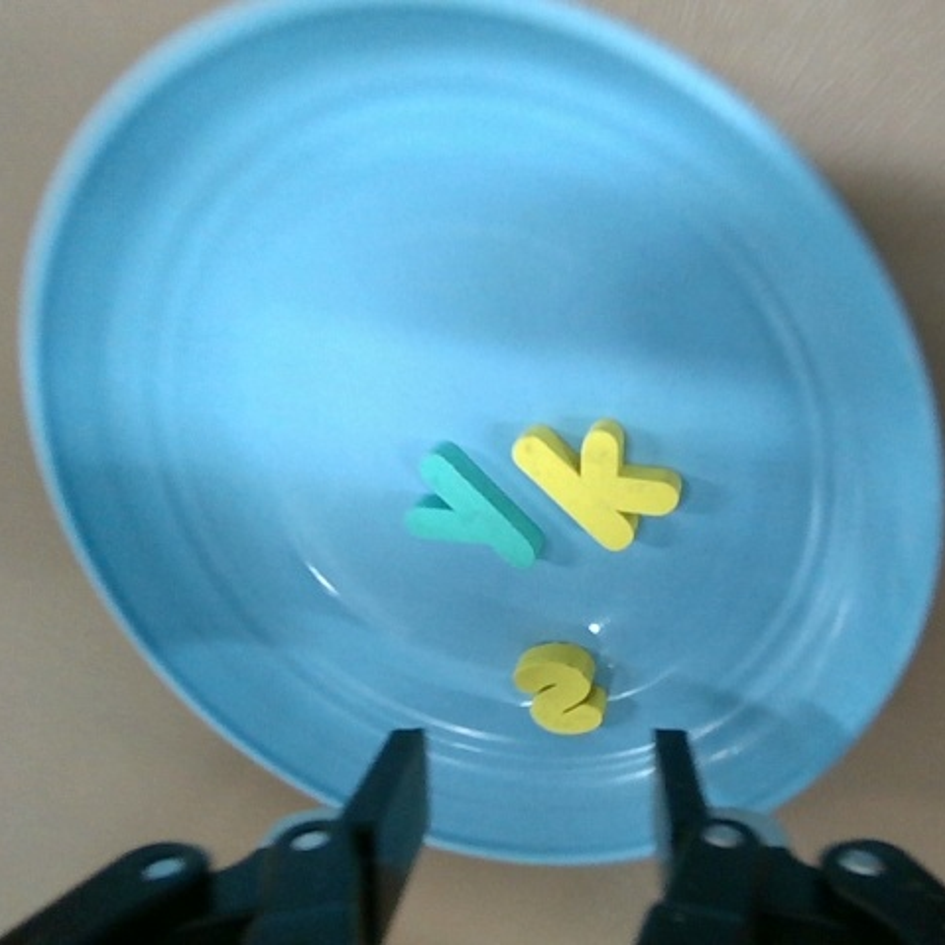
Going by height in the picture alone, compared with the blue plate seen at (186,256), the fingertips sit lower.
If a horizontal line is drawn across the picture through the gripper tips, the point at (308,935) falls below it.
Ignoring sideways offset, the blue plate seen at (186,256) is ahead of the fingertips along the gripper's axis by 8 millimeters.
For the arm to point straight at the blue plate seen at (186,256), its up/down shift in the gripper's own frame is 110 millimeters up.
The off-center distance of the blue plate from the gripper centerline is 75 millimeters to the left.
